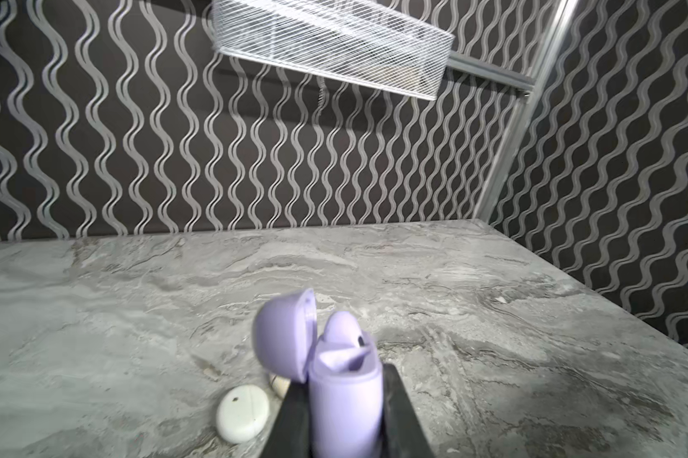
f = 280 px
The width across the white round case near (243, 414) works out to 49 mm.
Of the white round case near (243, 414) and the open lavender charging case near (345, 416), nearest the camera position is the open lavender charging case.
